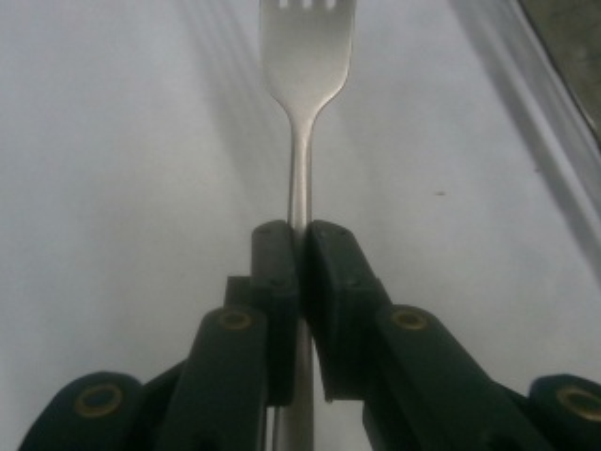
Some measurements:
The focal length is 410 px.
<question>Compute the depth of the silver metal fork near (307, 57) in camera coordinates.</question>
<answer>about 90 millimetres</answer>
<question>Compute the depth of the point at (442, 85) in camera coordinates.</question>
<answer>about 163 millimetres</answer>
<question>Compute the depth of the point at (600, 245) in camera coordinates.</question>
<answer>about 161 millimetres</answer>
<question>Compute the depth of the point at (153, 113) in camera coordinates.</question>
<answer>about 152 millimetres</answer>
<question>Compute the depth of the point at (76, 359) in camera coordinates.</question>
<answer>about 140 millimetres</answer>
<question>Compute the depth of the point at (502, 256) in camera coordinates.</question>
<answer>about 158 millimetres</answer>
